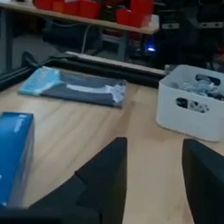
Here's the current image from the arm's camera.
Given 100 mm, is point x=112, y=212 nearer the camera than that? Yes
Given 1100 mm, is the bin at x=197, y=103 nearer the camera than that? Yes
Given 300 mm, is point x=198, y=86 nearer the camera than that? No
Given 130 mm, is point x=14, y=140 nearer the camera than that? No
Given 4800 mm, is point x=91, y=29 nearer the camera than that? Yes
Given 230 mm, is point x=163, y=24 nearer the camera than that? No
